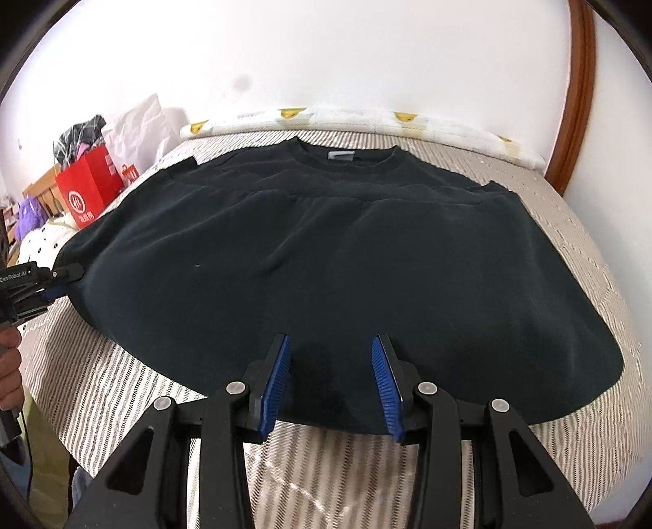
Q1. Distance of pixel (x=479, y=298) from the lens (inches)?
A1. It's 6.2 inches away.

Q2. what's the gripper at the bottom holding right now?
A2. nothing, its jaws are open

Q3. How far into the scene is the black sweatshirt near (x=326, y=260), counting from the camera (inches)?
A3. 7.2 inches, roughly.

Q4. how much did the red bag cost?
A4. can't tell from the photo

Q5. whether pixel (x=310, y=143) is farther from the viewer than pixel (x=254, y=253)
Yes or no?
A5. yes

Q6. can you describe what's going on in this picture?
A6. a dark garment is spread out on a striped, cloth-covered surface in front of an open black gripper with blue pads, with some bags in the background and another gripper and a hand at the left edge.

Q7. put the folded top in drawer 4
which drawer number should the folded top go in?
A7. it should go in drawer 4.

Q8. what's the real distance pixel (x=270, y=109) to the black sweatshirt near (x=326, y=260)
(Unit: inches)
A8. Just about 20.8 inches.

